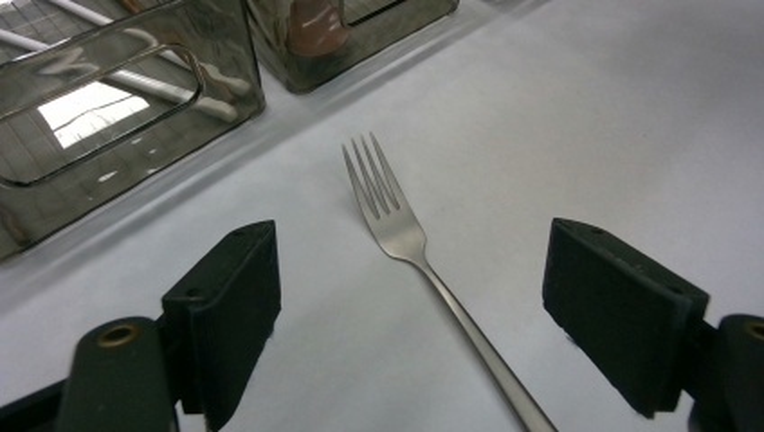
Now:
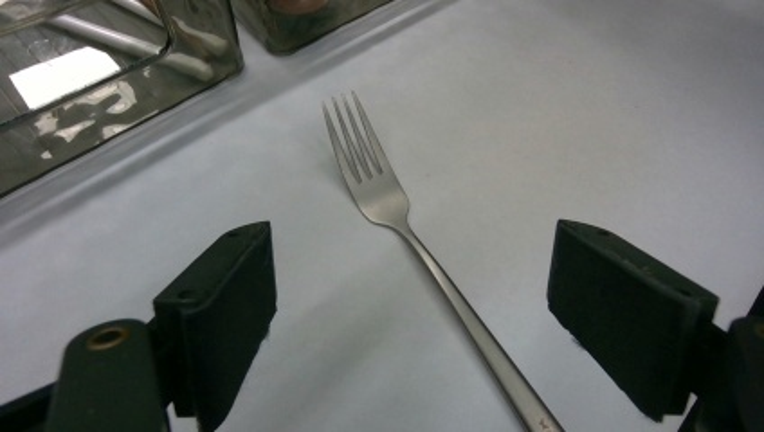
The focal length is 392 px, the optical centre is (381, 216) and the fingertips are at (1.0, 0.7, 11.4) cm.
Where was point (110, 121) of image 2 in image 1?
[144, 164]
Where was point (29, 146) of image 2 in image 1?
[71, 191]
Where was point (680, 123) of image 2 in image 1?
[685, 147]
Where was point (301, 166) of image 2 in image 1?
[321, 202]
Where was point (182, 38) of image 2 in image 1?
[211, 84]
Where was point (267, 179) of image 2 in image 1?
[289, 215]
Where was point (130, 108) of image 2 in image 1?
[162, 151]
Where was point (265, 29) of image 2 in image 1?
[286, 70]
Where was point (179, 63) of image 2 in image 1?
[207, 107]
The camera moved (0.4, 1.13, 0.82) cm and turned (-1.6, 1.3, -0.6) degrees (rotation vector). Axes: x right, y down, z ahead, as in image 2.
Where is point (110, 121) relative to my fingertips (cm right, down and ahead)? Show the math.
Same point in image 1: (144, 164)
Lens distortion: small
Corrected for the turn = (144, 164) rotated by (1.6, -1.3, 0.6) degrees = (131, 149)
Parallax in y = 149 - 121 = 28 px
Pixels from centre = 149 - 216 = -67 px
Depth = (focal length * move down - pixels from centre * move ahead) / parallax = (392 * 1.13 - (-67) * 0.82) / 28 = (442.96 - (-54.94)) / 28 = 497.9 / 28 = 17.8 cm
Right of the camera = (x - centre x) * depth / focal length = (110 - 381) * 17.8 / 392 = -12.3 cm
Down from the camera = (y - centre y) * depth / focal length = (121 - 216) * 17.8 / 392 = -4.3 cm
Offset = (right, down, depth) - fingertips = (-12.3, -4.3, 17.8) - (1.0, 0.7, 11.4) = (-13.3, -5.0, 6.4) cm
Between the fingers? no
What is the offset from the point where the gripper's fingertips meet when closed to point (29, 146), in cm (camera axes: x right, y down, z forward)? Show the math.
Same point in image 1: (71, 191)
Lens distortion: small
Corrected for the turn = (71, 191) rotated by (1.6, -1.3, 0.6) degrees = (56, 176)
Parallax in y = 176 - 146 = 30 px
Pixels from centre = 176 - 216 = -40 px
Depth = (focal length * move down - pixels from centre * move ahead) / parallax = (392 * 1.13 - (-40) * 0.82) / 30 = (442.96 - (-32.8)) / 30 = 475.76 / 30 = 15.9 cm
Right of the camera = (x - centre x) * depth / focal length = (29 - 381) * 15.9 / 392 = -14.3 cm
Down from the camera = (y - centre y) * depth / focal length = (146 - 216) * 15.9 / 392 = -2.8 cm
Offset = (right, down, depth) - fingertips = (-14.3, -2.8, 15.9) - (1.0, 0.7, 11.4) = (-15.3, -3.5, 4.5) cm
Between the fingers? no
